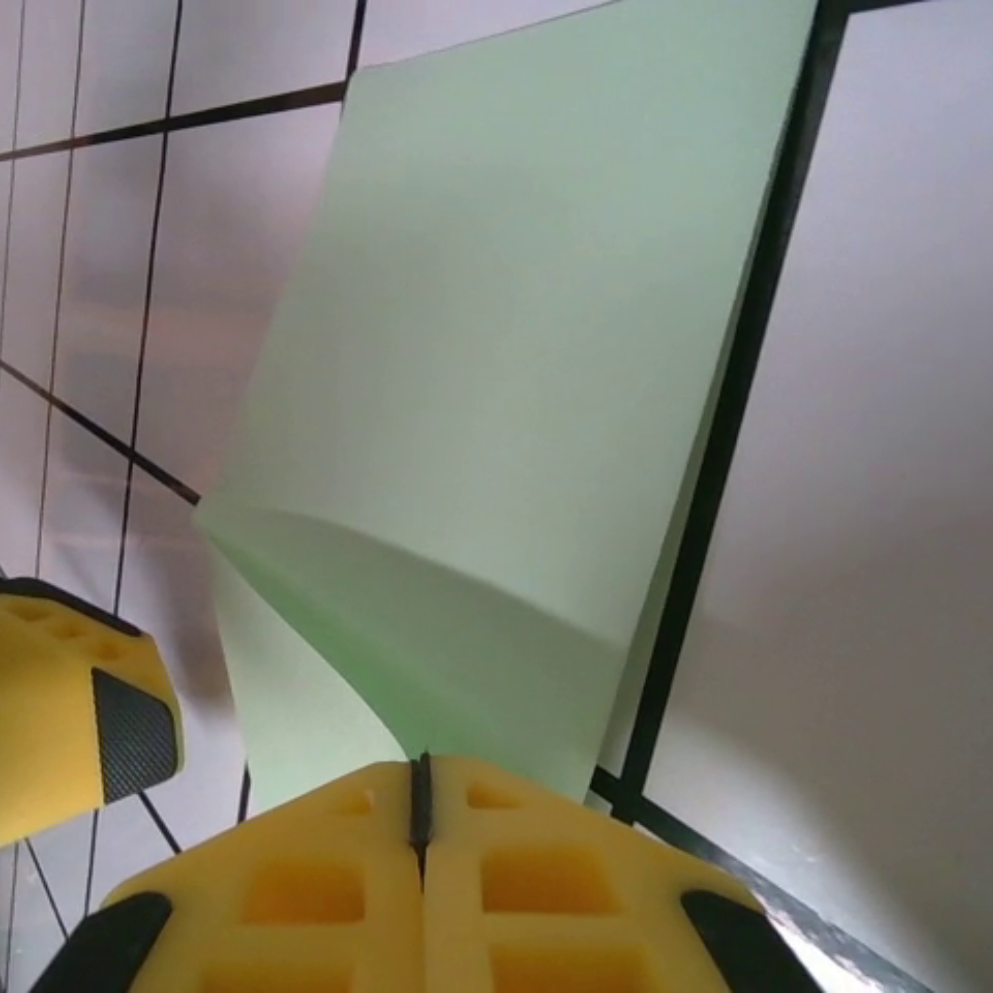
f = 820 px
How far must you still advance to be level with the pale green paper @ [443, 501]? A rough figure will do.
2 inches
